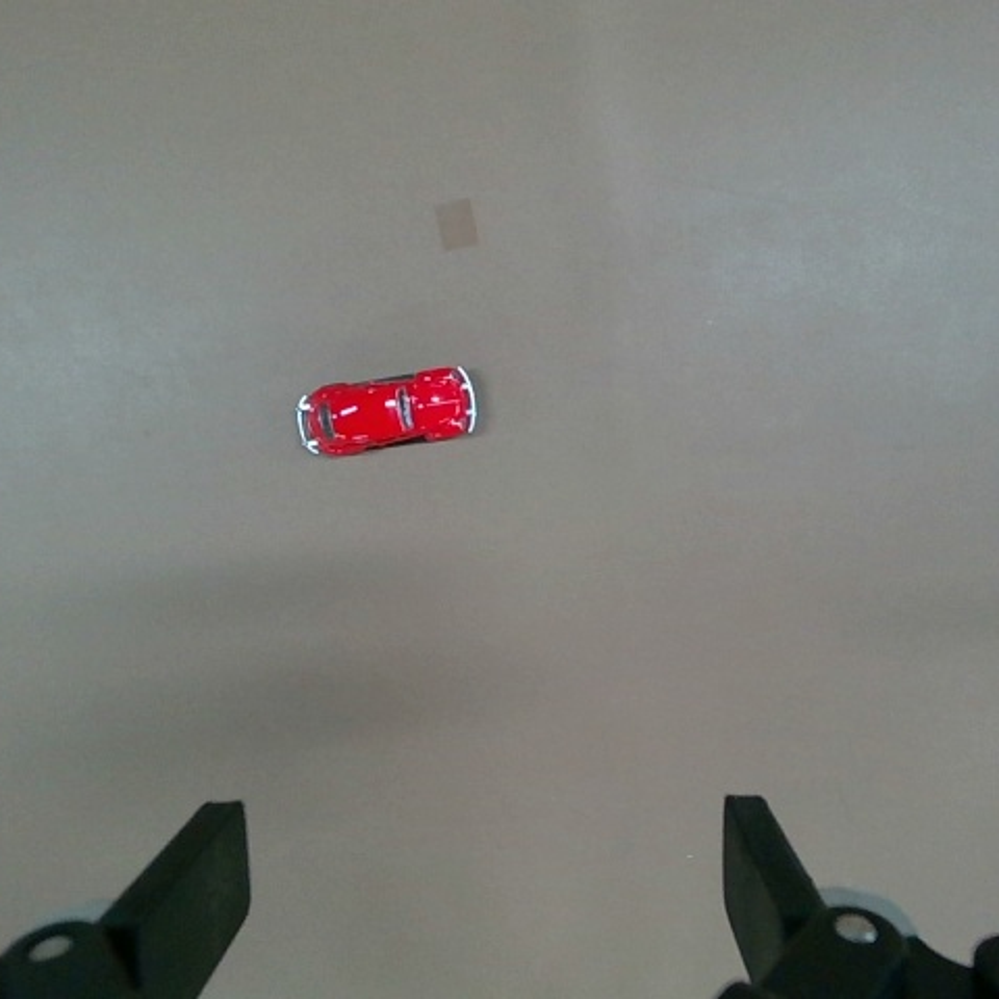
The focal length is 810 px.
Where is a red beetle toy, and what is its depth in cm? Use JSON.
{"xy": [388, 411], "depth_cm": 52.0}
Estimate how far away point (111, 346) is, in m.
0.538
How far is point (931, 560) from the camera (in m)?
0.554
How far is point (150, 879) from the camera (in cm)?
12.1
